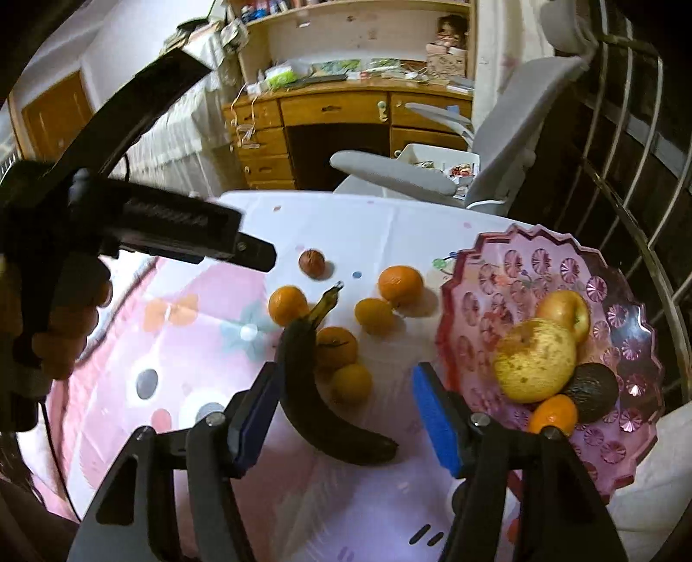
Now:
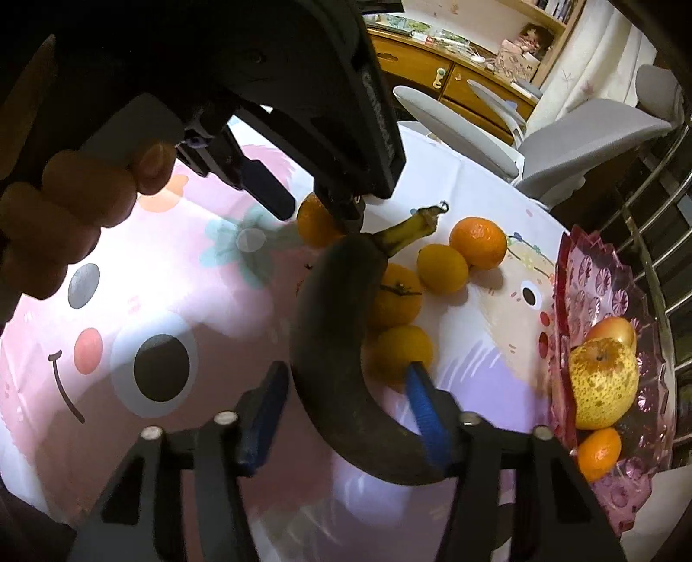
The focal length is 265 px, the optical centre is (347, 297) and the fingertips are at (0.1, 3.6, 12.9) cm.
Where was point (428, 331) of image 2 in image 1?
[371, 363]
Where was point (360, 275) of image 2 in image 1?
[298, 346]
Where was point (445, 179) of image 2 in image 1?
[381, 232]
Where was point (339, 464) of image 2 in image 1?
[322, 462]
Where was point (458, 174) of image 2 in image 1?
[393, 220]
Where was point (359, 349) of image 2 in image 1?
[315, 388]
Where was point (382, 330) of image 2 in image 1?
[333, 371]
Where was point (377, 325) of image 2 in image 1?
[330, 368]
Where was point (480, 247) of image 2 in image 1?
[393, 291]
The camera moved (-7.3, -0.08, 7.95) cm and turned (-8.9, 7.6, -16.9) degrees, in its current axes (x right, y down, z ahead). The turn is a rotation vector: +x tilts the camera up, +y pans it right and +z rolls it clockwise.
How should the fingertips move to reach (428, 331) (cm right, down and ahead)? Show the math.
In image 1: (371, 363)
Lens distortion: small
Corrected for the turn = (371, 363) rotated by (8.9, -7.6, 16.9) degrees = (322, 320)
Disparity in x = 322 - 428 = -106 px
Pixels from centre = 322 - 347 = -25 px
Depth = (focal length · move right - pixels from centre · move ahead) / disparity = (265 · (-7.3) - (-25) · 7.95) / (-106) = (-1934.5 - (-198.75)) / (-106) = -1735.75 / (-106) = 16.4 cm
Right of the camera ≈ 5.2 cm
Down from the camera ≈ 2.1 cm
Offset = (right, down, depth) - fingertips = (5.2, 2.1, 16.4) - (0.1, 3.6, 12.9) = (5.1, -1.5, 3.5) cm
Is that point where the fingertips would close? no
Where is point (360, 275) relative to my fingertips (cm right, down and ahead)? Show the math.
In image 1: (298, 346)
Lens distortion: small
Corrected for the turn = (298, 346) rotated by (8.9, -7.6, 16.9) degrees = (255, 284)
Disparity in x = 255 - 360 = -105 px
Pixels from centre = 255 - 347 = -92 px
Depth = (focal length · move right - pixels from centre · move ahead) / disparity = (265 · (-7.3) - (-92) · 7.95) / (-105) = (-1934.5 - (-731.4)) / (-105) = -1203.1 / (-105) = 11.5 cm
Right of the camera = (x - centre x) · depth / focal length = (360 - 347) · 11.5 / 265 = 0.6 cm
Down from the camera = (y - centre y) · depth / focal length = (275 - 297) · 11.5 / 265 = -1.0 cm
Offset = (right, down, depth) - fingertips = (0.6, -1.0, 11.5) - (0.1, 3.6, 12.9) = (0.5, -4.6, -1.4) cm
Is that point where the fingertips would close? no
